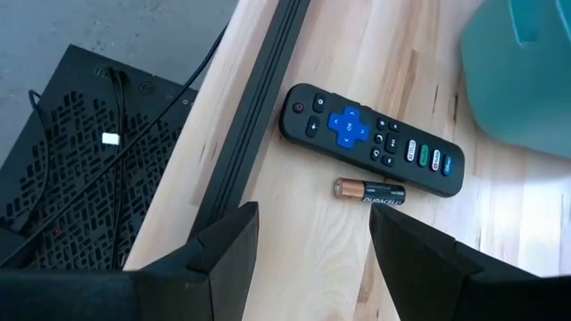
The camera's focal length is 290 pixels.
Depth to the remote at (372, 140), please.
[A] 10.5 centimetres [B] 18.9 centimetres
B

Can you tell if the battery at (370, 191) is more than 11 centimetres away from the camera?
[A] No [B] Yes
B

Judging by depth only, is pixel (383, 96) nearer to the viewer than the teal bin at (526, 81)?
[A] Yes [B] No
B

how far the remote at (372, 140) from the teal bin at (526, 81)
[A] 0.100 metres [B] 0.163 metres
A

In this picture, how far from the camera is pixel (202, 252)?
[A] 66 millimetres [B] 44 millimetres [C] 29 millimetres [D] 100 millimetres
A

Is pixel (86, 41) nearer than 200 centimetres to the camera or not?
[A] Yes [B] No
A

